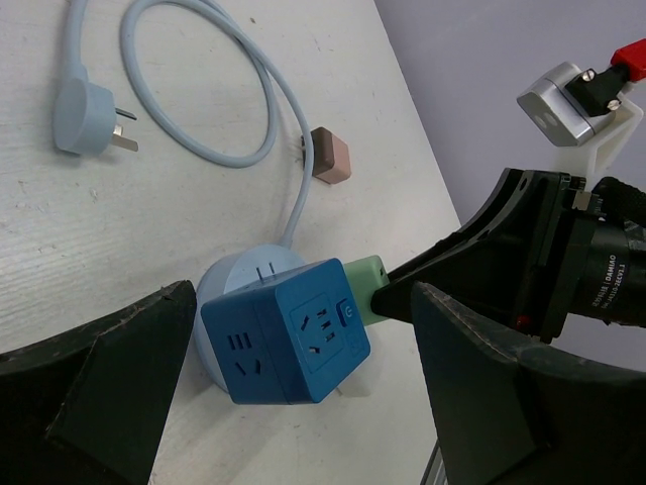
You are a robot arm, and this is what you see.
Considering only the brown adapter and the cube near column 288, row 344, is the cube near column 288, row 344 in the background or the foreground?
the foreground
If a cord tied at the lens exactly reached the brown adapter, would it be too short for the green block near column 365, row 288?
no
